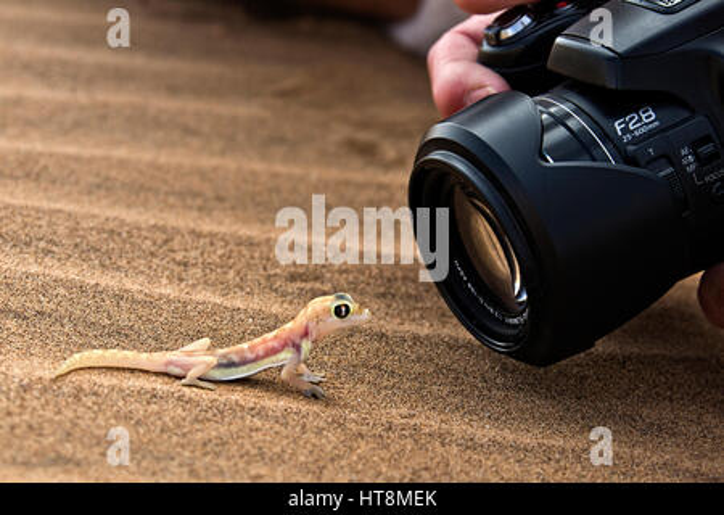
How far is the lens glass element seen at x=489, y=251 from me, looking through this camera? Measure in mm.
The depth is 482 mm.

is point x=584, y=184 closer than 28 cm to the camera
no

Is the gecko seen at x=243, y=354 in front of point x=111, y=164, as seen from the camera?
yes

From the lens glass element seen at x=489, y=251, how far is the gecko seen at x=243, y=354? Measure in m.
~0.089 m

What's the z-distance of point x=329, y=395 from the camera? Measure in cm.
Maybe 46.0 cm.

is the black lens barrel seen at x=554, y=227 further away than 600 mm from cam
no

